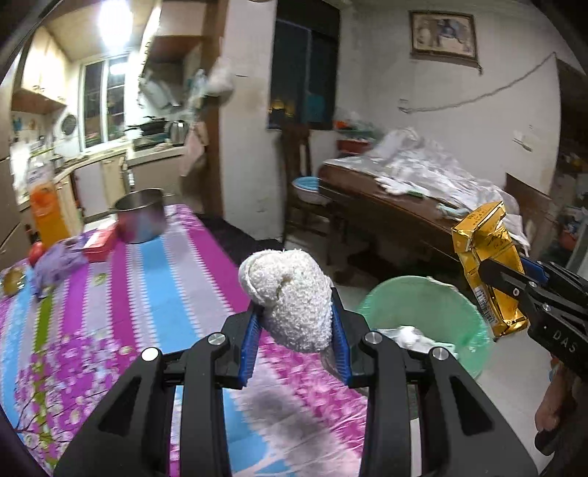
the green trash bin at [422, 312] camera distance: 40 cm
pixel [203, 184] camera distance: 147 cm
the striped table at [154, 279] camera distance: 34 cm
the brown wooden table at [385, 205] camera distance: 68 cm
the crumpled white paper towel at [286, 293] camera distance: 9 cm
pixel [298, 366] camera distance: 24 cm
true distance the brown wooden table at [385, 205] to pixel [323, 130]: 145 cm
